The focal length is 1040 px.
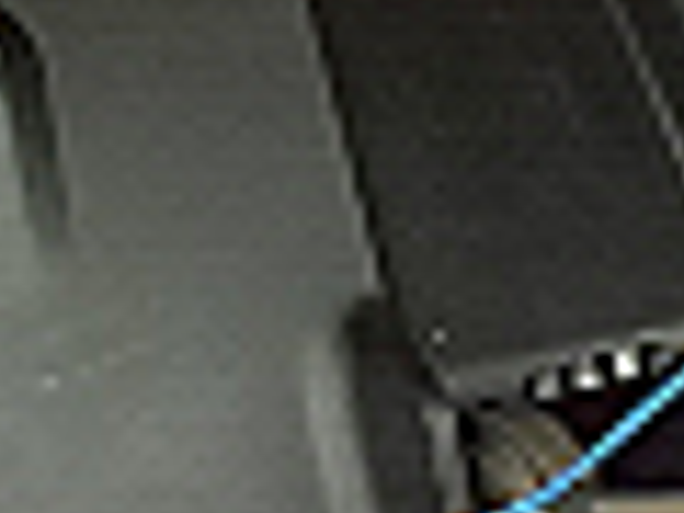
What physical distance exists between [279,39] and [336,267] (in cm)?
11.0

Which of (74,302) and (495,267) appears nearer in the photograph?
(74,302)

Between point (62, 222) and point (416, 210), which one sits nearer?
point (62, 222)

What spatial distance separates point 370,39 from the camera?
50.9 centimetres

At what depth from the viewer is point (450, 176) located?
1.617ft

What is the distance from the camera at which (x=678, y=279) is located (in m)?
0.500

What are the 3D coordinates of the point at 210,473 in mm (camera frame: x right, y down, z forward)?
(-51, 85, 412)

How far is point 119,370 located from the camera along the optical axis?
0.420 metres

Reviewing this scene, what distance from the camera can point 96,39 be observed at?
45.4cm

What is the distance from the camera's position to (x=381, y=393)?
0.426m

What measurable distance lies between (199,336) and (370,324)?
0.071m

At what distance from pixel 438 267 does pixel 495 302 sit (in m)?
0.031

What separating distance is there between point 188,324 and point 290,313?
42 millimetres

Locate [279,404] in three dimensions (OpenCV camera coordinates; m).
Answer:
(-0.025, 0.060, 0.423)

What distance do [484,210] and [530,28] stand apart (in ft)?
0.353

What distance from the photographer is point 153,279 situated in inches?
17.00

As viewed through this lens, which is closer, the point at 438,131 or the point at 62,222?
the point at 62,222

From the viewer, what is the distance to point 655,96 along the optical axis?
527 millimetres

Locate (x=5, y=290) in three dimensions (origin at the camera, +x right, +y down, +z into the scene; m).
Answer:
(-0.136, 0.014, 0.423)

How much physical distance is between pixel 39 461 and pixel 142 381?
49 millimetres

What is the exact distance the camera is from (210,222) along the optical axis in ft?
1.447
